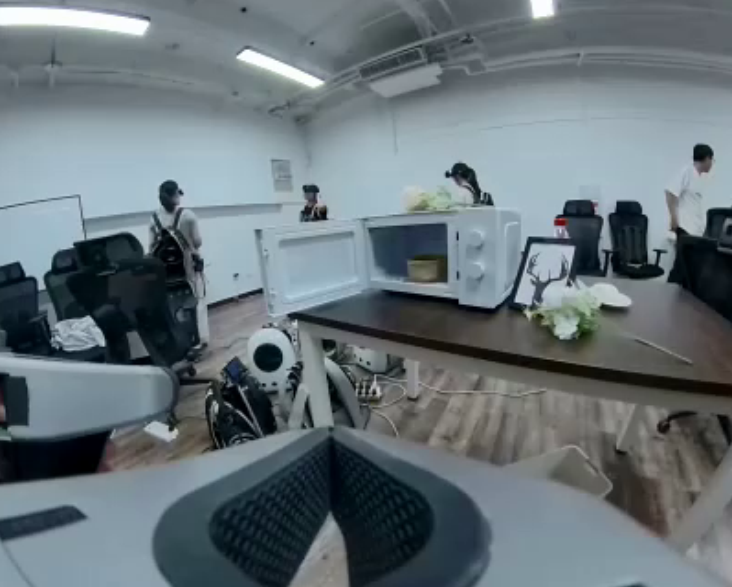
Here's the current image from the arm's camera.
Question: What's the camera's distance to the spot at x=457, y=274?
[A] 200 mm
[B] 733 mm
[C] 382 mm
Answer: [B]

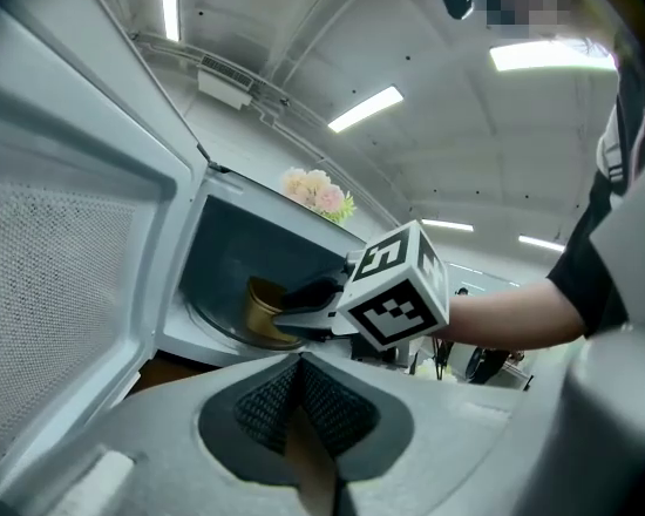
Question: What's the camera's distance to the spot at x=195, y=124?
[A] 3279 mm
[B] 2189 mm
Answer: [B]

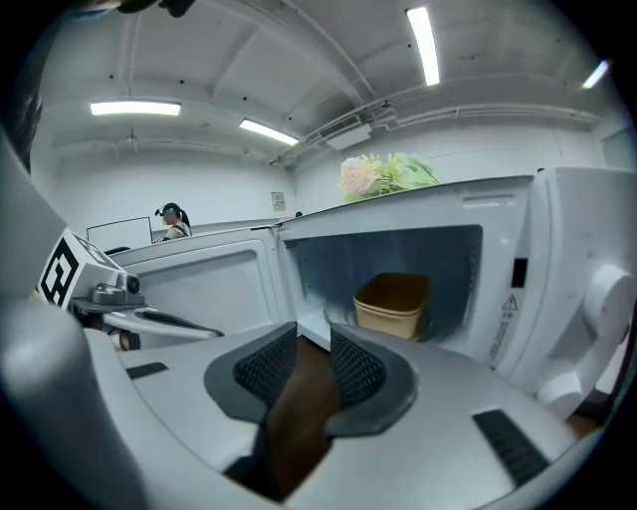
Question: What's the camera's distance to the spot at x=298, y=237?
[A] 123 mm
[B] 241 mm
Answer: [B]

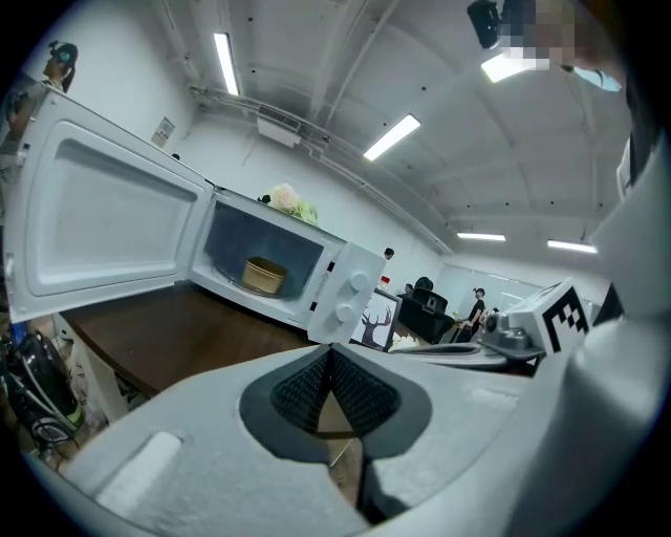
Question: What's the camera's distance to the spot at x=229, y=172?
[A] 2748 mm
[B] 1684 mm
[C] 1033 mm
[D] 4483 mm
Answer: [A]

